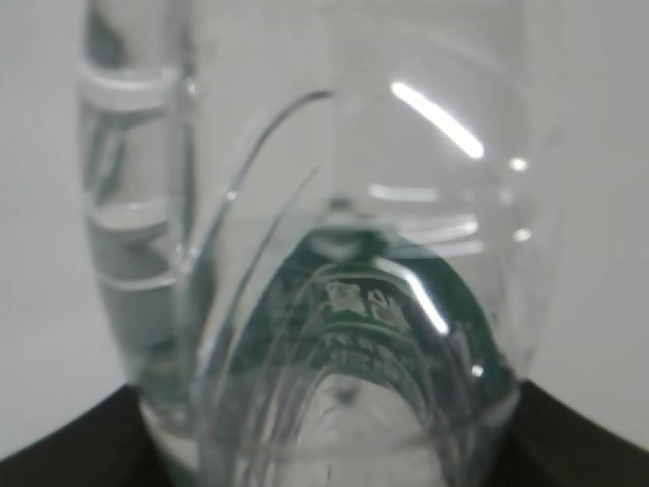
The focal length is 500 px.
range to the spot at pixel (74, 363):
33.1 cm
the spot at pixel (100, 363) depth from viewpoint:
35.9 cm
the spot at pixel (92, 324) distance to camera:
34.6 cm
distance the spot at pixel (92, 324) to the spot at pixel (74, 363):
2.8 cm
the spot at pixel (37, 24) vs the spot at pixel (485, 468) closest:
The spot at pixel (485, 468)
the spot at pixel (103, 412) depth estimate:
7.8 cm
